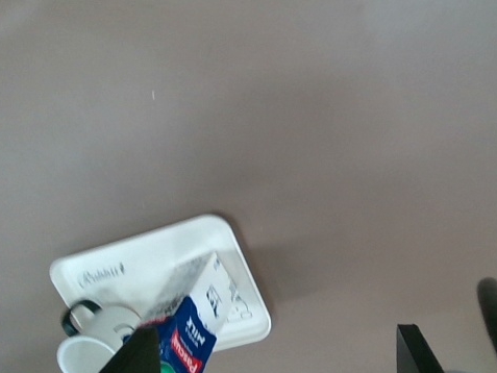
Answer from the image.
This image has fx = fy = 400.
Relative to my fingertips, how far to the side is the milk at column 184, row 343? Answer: Left by 12.2 centimetres.
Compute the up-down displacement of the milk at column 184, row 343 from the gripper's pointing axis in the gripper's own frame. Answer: Down by 15.3 centimetres.
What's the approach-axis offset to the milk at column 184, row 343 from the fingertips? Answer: Around 27.7 centimetres.
